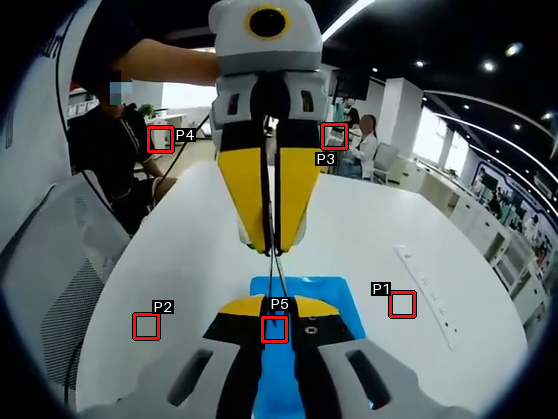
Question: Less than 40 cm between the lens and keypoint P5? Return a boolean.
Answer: true

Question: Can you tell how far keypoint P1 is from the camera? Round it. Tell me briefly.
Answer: 25 cm or so.

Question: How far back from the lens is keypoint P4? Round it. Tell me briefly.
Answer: It's 264 cm away.

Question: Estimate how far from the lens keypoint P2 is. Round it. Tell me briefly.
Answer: About 15 cm.

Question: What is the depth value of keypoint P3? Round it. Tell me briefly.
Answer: 207 cm, roughly.

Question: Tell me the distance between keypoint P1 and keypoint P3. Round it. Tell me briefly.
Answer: My estimate is 219 cm.

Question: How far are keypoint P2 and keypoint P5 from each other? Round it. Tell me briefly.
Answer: I'd say 17 cm.

